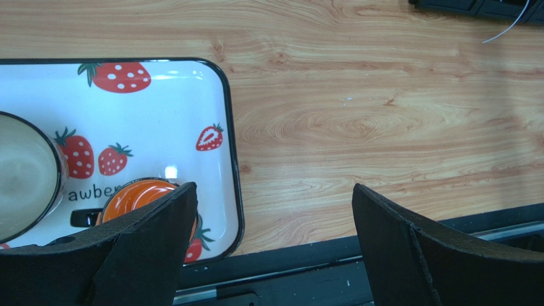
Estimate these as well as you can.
[request] the bowl at pixel (x=26, y=172) or pixel (x=484, y=136) nearer to camera
[reply] the bowl at pixel (x=26, y=172)
[request] Given 0.8 metres, is pixel (x=259, y=86) nearer the camera than that?
[reply] yes
[request] Roughly how far is pixel (x=175, y=219) from pixel (x=259, y=86) in the actual scene? (Unit: metres)
[reply] approx. 0.311 metres
[request] how far between pixel (x=203, y=208) and the bowl at pixel (x=26, y=172)
(Unit: metres)
[reply] approx. 0.201 metres
[request] Estimate the distance that separates pixel (x=257, y=129) and pixel (x=484, y=136). (Unit: metres)
[reply] approx. 0.422 metres
[request] I wonder if pixel (x=336, y=46) is further away from the camera than pixel (x=203, y=208).
[reply] yes
[request] Is it the case that pixel (x=257, y=129) is closer to the camera than pixel (x=175, y=219)?
[reply] no
